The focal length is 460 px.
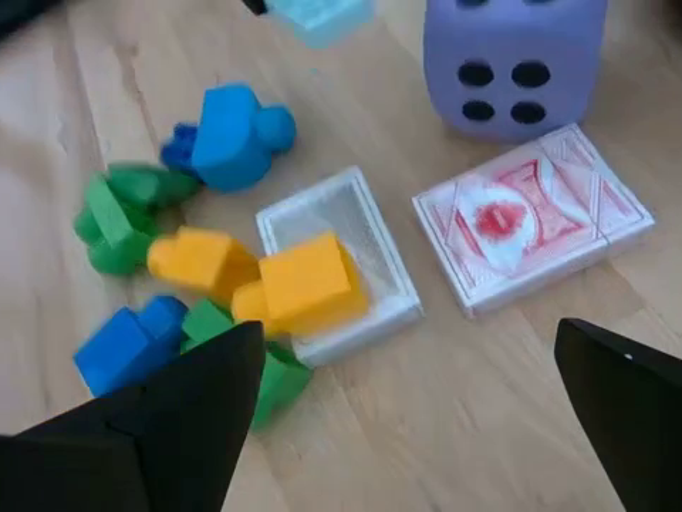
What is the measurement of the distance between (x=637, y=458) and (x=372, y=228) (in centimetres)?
17.3

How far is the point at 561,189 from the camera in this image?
0.212 meters

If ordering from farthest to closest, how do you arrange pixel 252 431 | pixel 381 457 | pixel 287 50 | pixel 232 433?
pixel 287 50, pixel 252 431, pixel 381 457, pixel 232 433

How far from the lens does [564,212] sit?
0.207 meters

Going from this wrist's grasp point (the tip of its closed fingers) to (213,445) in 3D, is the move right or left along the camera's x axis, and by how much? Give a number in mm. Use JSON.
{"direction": "left", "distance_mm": 38}

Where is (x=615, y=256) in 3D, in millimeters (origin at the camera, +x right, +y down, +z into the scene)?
(130, 0, 209)

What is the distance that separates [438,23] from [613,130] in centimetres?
11.2

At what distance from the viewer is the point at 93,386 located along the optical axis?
0.237 metres

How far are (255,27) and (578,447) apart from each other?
1.210 ft

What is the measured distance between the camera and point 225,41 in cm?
38.2

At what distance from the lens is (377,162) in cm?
27.8

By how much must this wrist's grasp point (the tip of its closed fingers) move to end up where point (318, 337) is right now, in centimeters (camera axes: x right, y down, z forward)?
(-2.6, 1.9, 11.0)

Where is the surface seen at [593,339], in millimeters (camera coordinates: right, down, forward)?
(50, 16, 88)

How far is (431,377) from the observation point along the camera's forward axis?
21.3cm

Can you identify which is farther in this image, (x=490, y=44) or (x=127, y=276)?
(x=127, y=276)

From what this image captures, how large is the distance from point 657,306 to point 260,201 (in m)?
0.223

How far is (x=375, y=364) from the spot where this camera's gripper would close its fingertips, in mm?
121

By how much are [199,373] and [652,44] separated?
301 millimetres

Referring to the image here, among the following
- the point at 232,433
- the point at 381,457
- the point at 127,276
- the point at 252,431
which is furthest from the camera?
the point at 127,276

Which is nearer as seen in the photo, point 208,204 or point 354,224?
point 354,224

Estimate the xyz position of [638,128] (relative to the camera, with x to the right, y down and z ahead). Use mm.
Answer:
(157, -67, 232)

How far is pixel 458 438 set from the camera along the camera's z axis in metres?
0.198

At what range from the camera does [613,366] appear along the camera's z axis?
8.1cm

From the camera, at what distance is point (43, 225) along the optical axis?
355mm

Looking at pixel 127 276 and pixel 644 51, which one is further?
pixel 127 276

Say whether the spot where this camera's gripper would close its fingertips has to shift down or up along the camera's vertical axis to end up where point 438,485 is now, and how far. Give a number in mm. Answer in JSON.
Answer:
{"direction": "down", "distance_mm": 79}

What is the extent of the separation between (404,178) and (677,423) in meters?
0.212
